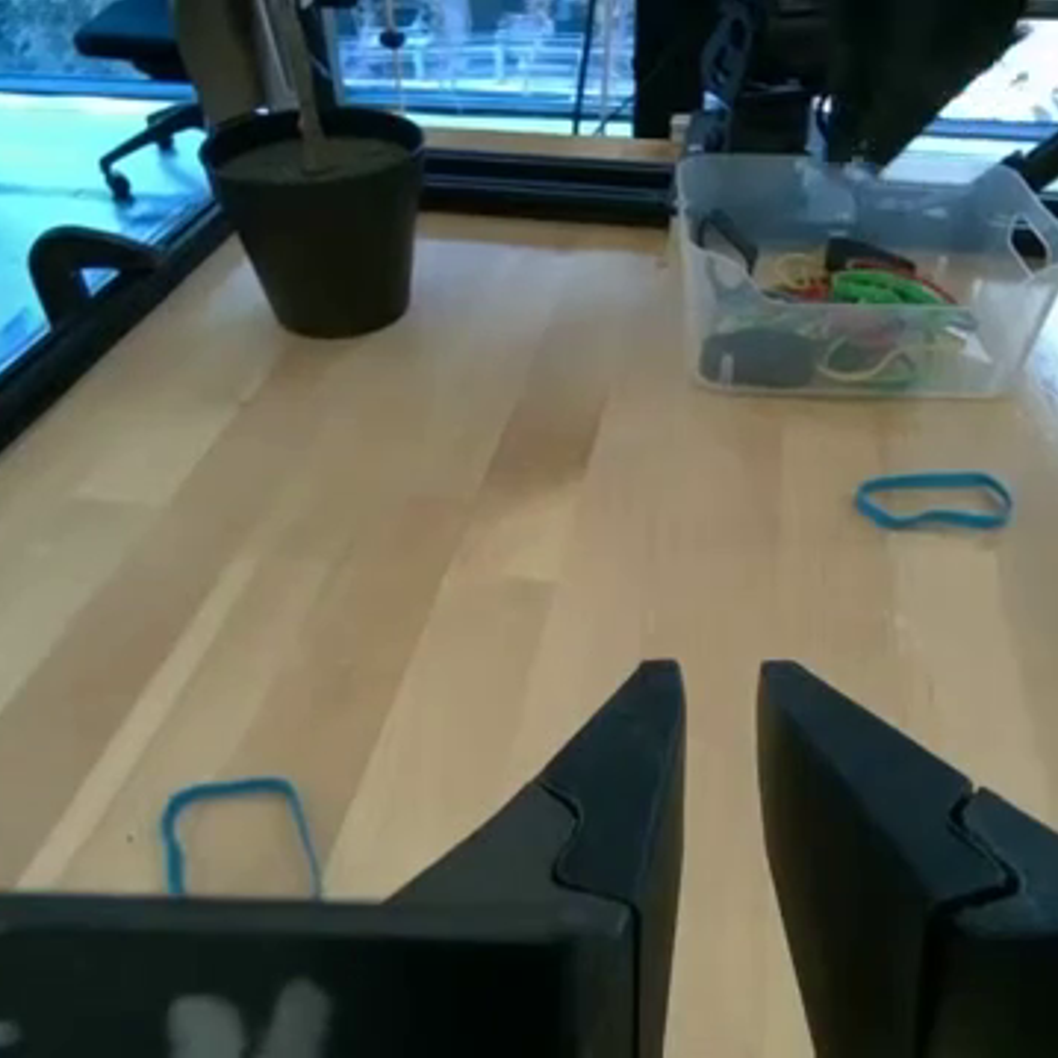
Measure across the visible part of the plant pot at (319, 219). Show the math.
Actual size: about 9.8 cm
Edge pixels: (233, 229), (415, 217)
Size in the image = sqrt((415 - 233)^2 + (229 - 217)^2) = 182 px
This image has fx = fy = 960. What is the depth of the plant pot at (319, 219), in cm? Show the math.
Distance = focal length * actual size / size in the image = 960 * 9.8 / 182 = 51.7 cm
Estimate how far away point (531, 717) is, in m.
0.355
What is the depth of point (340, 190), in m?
0.491
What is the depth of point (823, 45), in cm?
57.4
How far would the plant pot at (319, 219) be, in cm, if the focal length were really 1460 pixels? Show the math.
Distance = focal length * actual size / size in the image = 1460 * 9.8 / 182 = 78.6 cm
